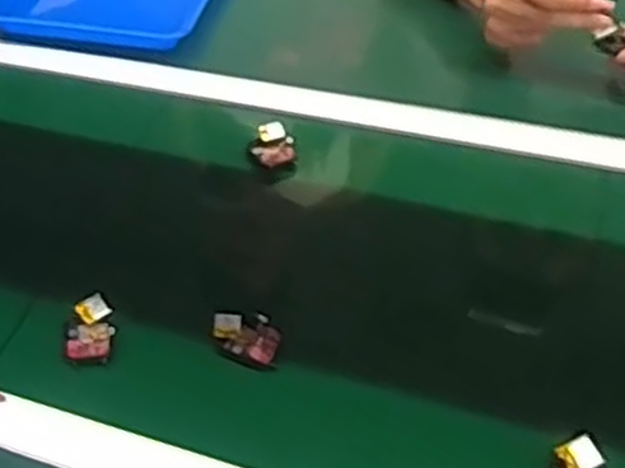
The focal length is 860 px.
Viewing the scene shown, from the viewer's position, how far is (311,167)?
1.616m

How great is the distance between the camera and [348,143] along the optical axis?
1612 millimetres

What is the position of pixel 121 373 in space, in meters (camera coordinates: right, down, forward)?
(-0.142, 0.103, 0.615)

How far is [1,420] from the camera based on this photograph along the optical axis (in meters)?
0.563

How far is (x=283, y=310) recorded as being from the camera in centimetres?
163.3

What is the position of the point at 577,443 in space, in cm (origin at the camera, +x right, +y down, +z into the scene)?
(15.7, 13.1, 57.9)

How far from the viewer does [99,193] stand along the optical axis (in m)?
1.838

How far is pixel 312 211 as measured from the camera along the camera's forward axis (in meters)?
1.683

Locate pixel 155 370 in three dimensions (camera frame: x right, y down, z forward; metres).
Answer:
(-0.117, 0.101, 0.619)

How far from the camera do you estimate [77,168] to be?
1.855 metres

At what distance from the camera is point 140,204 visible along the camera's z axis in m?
1.812

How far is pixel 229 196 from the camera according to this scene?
1.658m

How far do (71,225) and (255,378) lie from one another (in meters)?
1.329
